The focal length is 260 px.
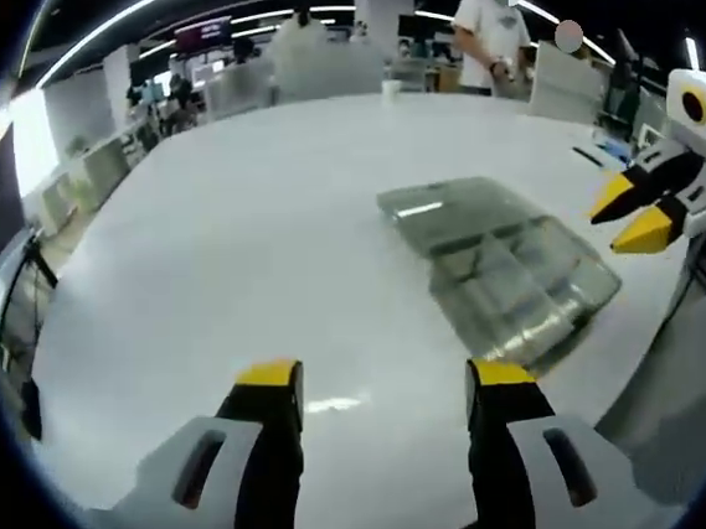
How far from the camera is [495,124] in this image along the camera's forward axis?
2.043 feet

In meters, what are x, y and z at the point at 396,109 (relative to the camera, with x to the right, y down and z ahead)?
(0.126, -0.480, 0.708)

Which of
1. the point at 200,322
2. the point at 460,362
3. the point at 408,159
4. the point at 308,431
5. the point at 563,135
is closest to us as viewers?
the point at 308,431

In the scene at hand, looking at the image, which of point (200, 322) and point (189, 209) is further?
point (189, 209)

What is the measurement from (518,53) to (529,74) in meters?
0.148

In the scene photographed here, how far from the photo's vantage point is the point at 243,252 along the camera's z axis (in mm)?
286

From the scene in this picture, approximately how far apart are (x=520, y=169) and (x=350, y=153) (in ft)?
1.079

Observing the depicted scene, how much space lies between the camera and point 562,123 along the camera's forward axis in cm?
79.3

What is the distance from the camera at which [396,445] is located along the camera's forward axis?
0.471ft

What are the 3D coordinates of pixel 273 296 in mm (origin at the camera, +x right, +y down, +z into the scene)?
(-75, 31, 240)

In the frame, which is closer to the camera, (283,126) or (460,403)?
(460,403)

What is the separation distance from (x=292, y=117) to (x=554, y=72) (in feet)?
3.744

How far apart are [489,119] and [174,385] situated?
0.950m

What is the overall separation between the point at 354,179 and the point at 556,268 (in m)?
0.301

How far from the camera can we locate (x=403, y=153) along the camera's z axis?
0.449 m

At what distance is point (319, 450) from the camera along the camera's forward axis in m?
0.144

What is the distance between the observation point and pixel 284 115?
2.429ft

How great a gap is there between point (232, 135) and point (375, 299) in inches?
26.99

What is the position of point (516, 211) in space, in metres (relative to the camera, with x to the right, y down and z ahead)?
(0.194, -0.062, 0.265)

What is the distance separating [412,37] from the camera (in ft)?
9.111

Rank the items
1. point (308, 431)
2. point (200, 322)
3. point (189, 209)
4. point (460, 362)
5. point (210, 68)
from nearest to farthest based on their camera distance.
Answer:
point (308, 431), point (460, 362), point (200, 322), point (189, 209), point (210, 68)

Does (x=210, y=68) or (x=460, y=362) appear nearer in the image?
(x=460, y=362)

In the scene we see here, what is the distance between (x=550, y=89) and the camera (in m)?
0.727
